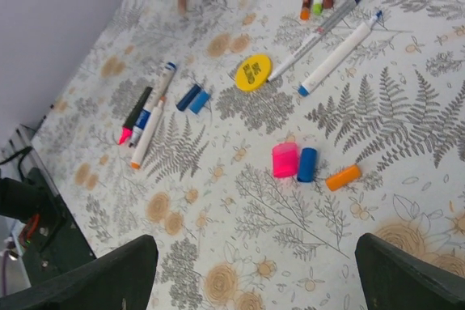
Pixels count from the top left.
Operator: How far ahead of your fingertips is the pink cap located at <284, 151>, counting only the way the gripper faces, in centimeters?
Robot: 17 centimeters
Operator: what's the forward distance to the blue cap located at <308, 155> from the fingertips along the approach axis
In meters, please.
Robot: 0.16 meters
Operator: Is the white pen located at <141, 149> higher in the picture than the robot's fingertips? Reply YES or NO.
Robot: YES
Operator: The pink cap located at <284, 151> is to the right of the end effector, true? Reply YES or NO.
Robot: YES
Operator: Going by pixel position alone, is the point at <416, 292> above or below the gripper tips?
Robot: Below
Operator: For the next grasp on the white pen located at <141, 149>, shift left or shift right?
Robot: Left
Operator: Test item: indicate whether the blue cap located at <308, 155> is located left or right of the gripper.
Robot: Right
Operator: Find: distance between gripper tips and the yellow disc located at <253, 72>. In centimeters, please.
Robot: 32 centimeters
